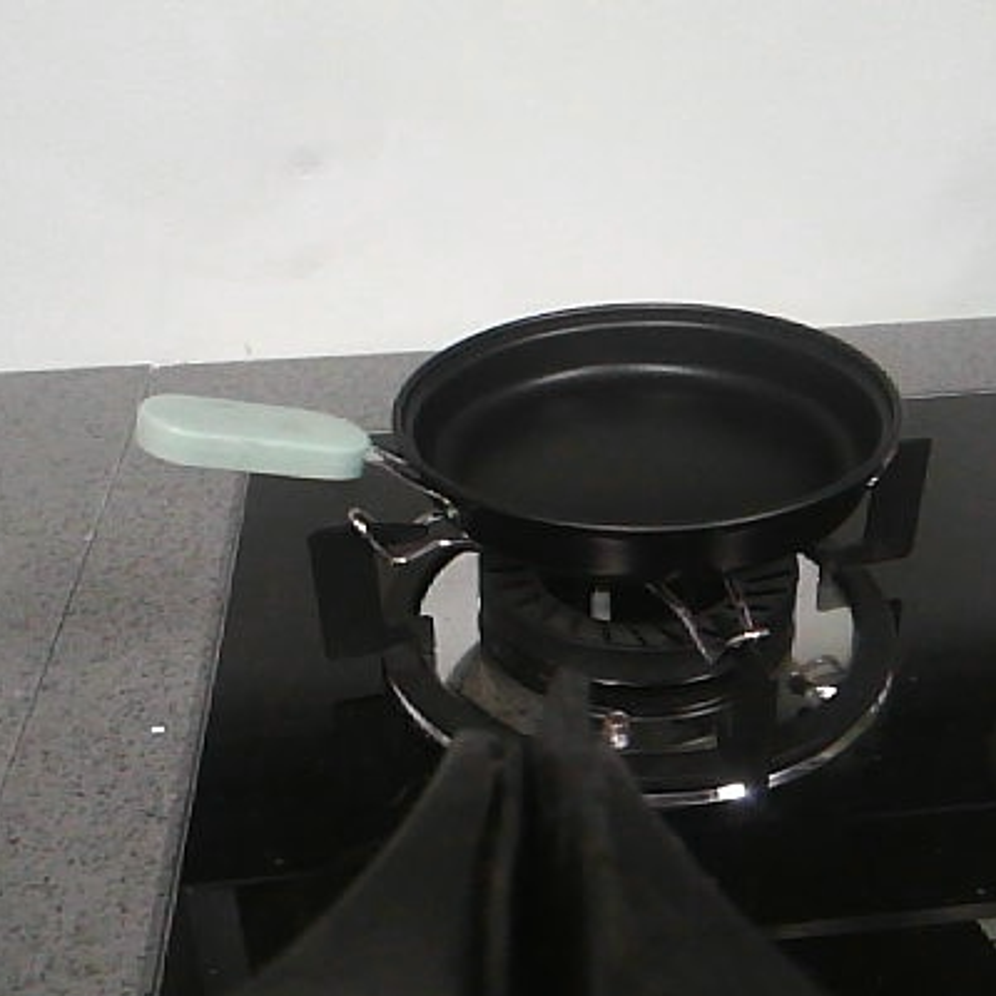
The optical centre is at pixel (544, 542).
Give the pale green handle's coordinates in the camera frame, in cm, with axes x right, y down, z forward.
-9.7, -3.0, 33.0
